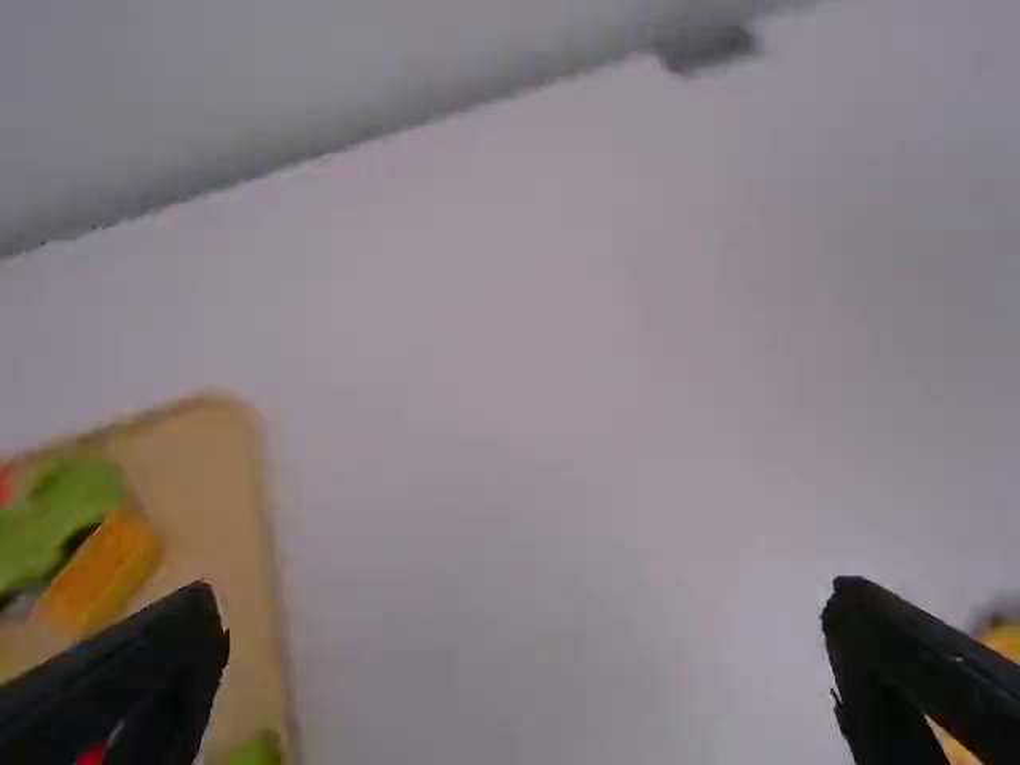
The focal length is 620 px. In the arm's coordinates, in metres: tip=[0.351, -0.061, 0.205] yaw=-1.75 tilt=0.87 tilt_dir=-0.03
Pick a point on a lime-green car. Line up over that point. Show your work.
Lime-green car: pixel (72, 490)
Spot straight below the gripper: (610, 640)
Gap right in the image ≈ -0.307 m
Gap up in the image ≈ 0.083 m
Image right, in the arm's axes = (cos(yaw), sin(yaw)) = (cos(-1.75), sin(-1.75)) = (-0.178, -0.984)
Image up, in the arm's axes = (-sin(yaw), cos(yaw)) = (0.984, -0.178)
Move = gap right × image right + gap up × image up = -0.307 × (-0.178, -0.984) + 0.083 × (0.984, -0.178) = (0.136, 0.287) m
Target = tip + move = (0.351, -0.061) + (0.136, 0.287) = (0.487, 0.226) m
Length of the move = √(0.136² + 0.287²) = 0.318 m
Lined up to begin with (within 0.02 m)? 0.318 ≥ 0.02, so no
